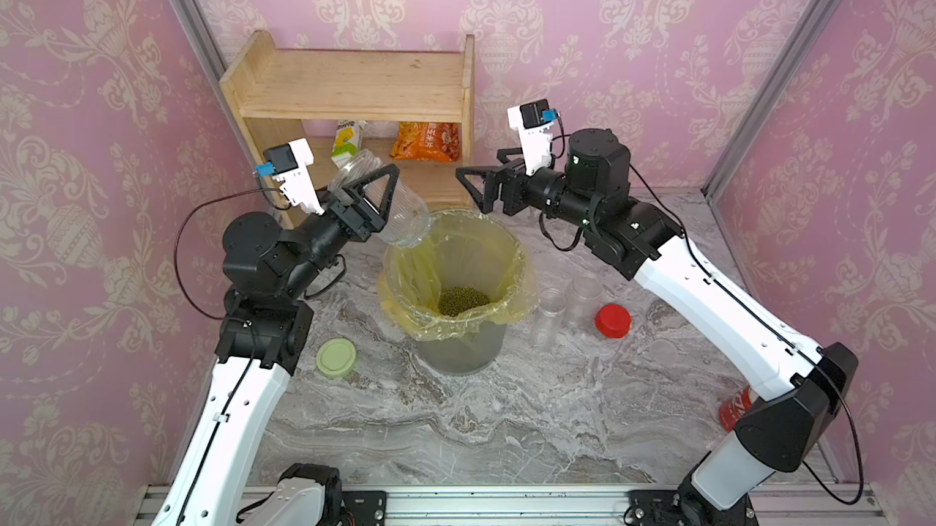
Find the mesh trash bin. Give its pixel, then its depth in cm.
(472, 350), 82.1 cm
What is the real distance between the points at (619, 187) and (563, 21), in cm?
52.9
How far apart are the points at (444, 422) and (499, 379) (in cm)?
13.5
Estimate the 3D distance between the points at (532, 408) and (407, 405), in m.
0.240
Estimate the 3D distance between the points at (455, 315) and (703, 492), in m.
0.426
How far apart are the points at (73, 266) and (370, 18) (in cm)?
65.3
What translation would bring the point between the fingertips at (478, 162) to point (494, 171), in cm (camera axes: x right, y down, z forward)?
1.8, 2.8, -10.1
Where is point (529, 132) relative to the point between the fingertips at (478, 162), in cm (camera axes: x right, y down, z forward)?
6.5, -2.5, -8.9
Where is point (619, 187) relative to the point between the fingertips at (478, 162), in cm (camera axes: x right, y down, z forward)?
16.1, 5.3, -15.2
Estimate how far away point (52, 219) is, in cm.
61.1
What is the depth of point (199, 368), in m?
0.939
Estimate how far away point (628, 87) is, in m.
1.022
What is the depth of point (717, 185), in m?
1.225
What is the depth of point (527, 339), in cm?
95.3
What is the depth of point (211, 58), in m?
0.936
